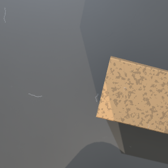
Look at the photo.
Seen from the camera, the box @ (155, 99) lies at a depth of 18.1 centimetres.
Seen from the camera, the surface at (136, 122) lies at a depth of 18.6 centimetres.
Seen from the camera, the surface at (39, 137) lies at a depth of 24.6 centimetres.
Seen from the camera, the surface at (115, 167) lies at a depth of 24.2 centimetres.
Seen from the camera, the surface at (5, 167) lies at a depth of 25.5 centimetres.
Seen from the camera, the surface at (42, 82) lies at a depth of 23.8 centimetres.
